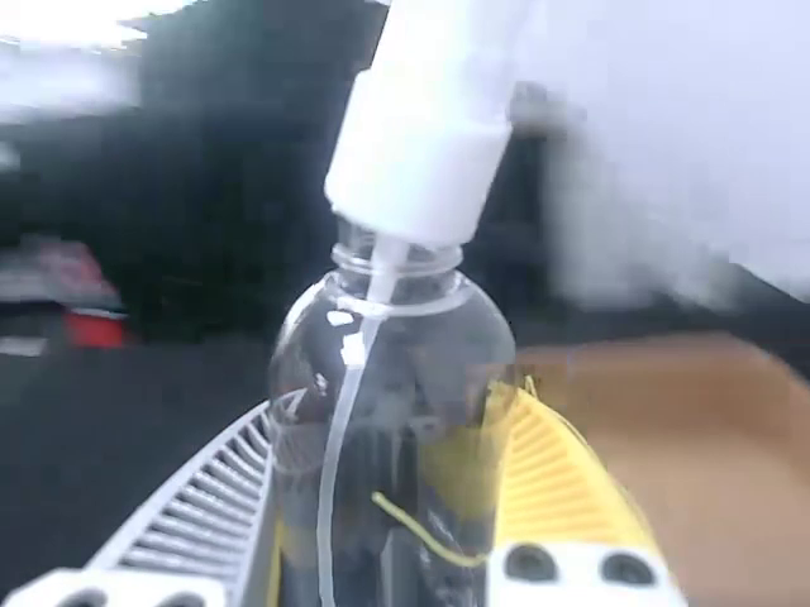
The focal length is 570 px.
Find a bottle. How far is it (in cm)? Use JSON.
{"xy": [428, 420], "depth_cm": 8.6}
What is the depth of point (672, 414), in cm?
37.7
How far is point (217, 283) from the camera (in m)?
0.677
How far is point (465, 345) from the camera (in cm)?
9.0
